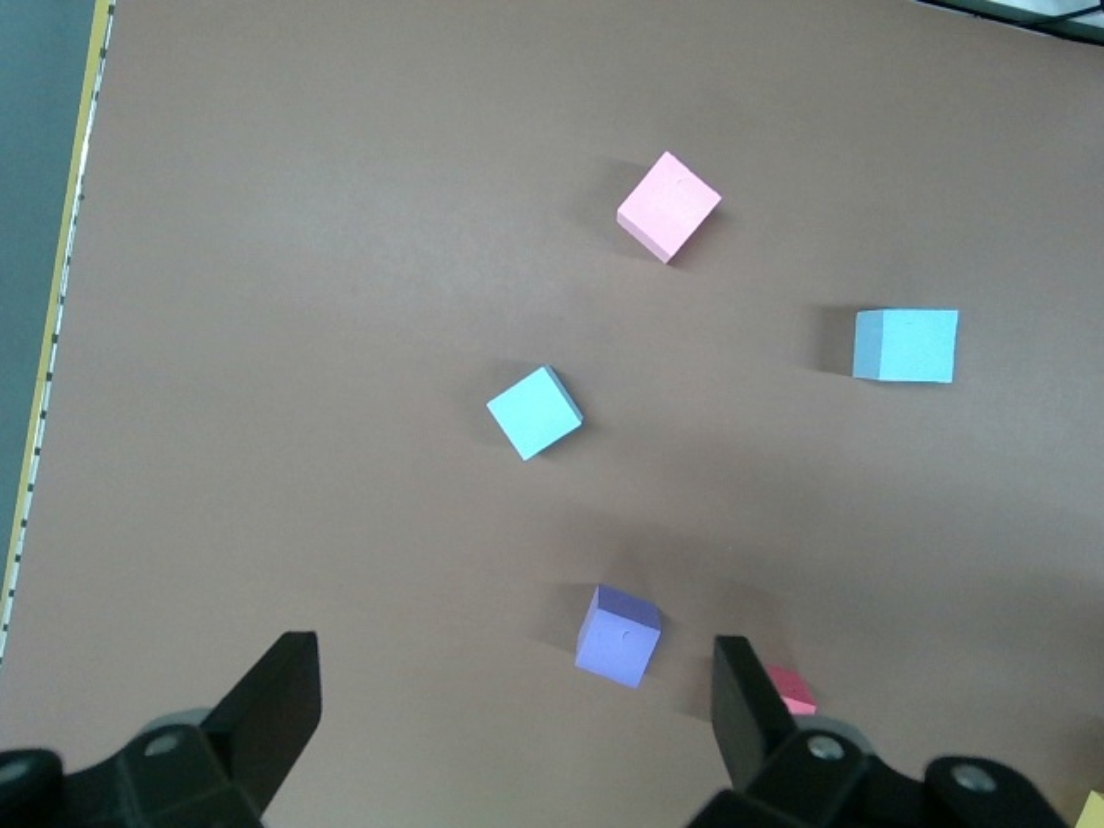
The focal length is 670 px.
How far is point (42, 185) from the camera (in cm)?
64.8
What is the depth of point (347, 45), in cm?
61.4
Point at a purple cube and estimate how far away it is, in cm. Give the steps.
Location: (618, 637)
Endpoints: (604, 675), (633, 597)
Size in the image = √((633 - 604)² + (675 - 597)²) = 83 px
Actual size ≈ 7.5 cm
Depth = focal length × actual size / size in the image = 670 × 7.5 / 83 = 60.5 cm
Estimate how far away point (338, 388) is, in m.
0.65
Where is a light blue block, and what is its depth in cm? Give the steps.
Location: (535, 413)
Endpoints: (506, 432), (566, 392)
Size in the image = √((566 - 506)² + (432 - 392)²) = 72 px
Actual size ≈ 6.3 cm
Depth = focal length × actual size / size in the image = 670 × 6.3 / 72 = 58.6 cm
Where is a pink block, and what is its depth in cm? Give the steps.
Location: (668, 206)
Endpoints: (639, 184), (693, 230)
Size in the image = √((693 - 639)² + (230 - 184)²) = 71 px
Actual size ≈ 5.9 cm
Depth = focal length × actual size / size in the image = 670 × 5.9 / 71 = 55.7 cm
